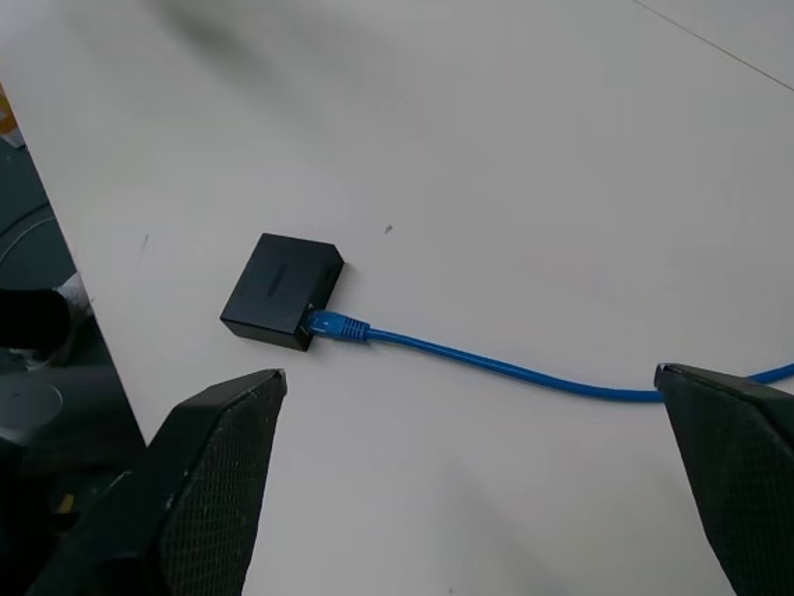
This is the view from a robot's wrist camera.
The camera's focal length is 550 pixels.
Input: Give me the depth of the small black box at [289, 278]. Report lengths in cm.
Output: The distance between the lens and the small black box at [289, 278] is 27.5 cm.
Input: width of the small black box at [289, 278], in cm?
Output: Measured across, the small black box at [289, 278] comes to 4.6 cm.
